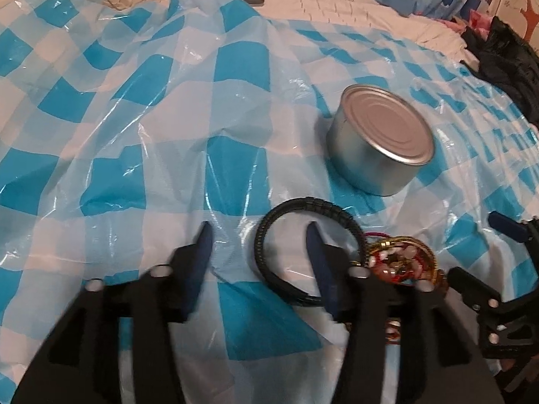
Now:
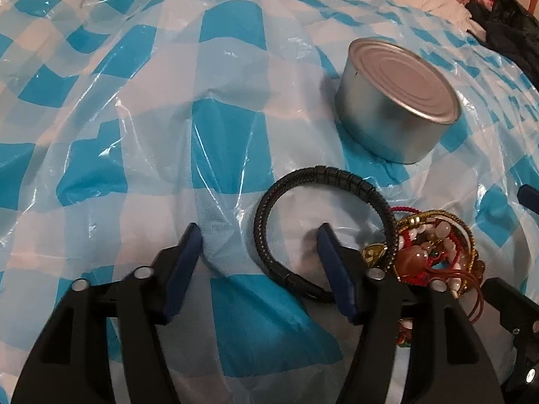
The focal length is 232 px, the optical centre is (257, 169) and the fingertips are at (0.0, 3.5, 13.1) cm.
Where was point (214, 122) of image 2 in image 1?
[224, 156]
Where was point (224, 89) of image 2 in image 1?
[234, 128]
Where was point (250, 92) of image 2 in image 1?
[255, 130]
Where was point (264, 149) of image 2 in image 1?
[264, 180]
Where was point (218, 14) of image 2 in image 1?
[230, 54]
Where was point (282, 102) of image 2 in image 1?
[281, 140]
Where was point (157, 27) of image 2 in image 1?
[174, 58]
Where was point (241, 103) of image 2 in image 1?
[248, 139]
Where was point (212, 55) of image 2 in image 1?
[224, 95]
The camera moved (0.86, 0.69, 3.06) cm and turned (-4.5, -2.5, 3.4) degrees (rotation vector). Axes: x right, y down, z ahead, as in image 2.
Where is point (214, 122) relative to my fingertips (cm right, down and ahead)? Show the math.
In image 1: (224, 156)
Lens distortion: small
With the camera's turn undone = (224, 156) rotated by (4.5, 2.5, -3.4) degrees = (233, 139)
Shift in x = 233 − 214 = 19 px
Pixels from centre = 233 − 257 = -24 px
Depth = (focal length × move right − pixels from centre × move ahead) / shift = (232 × 0.86 − (-24) × 3.06) / 19 = (199.52 − (-73.44)) / 19 = 272.96 / 19 = 14.4 cm
Right of the camera = (x − centre x) × depth / focal length = (214 − 257) × 14.4 / 232 = -2.7 cm
Down from the camera = (y − centre y) × depth / focal length = (122 − 169) × 14.4 / 232 = -2.9 cm
Offset = (right, down, depth) − fingertips = (-2.7, -2.9, 14.4) − (0.0, 3.5, 13.1) = (-2.7, -6.4, 1.3) cm
Between the fingers? no
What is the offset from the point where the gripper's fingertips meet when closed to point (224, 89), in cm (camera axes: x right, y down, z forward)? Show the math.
In image 1: (234, 128)
Lens distortion: too large to triangulate
Depth by eye ≈ 14.1 cm
Right of the camera ≈ -2.1 cm
Down from the camera ≈ -5.1 cm
Offset = (right, down, depth) − fingertips = (-2.1, -5.1, 14.1) − (0.0, 3.5, 13.1) = (-2.1, -8.6, 1.0) cm
Between the fingers? no
